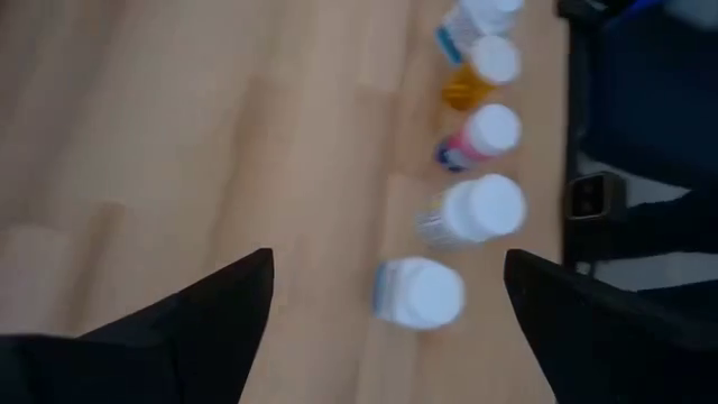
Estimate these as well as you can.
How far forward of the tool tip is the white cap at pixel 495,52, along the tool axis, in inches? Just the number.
9.9
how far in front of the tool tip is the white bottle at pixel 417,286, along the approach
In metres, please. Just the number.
0.116
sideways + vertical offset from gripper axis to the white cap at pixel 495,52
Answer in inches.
right by 4.2, up by 2.9
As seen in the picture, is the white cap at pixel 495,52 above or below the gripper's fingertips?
above
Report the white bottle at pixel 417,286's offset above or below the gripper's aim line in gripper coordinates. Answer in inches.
down by 3.2
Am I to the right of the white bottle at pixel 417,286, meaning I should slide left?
no
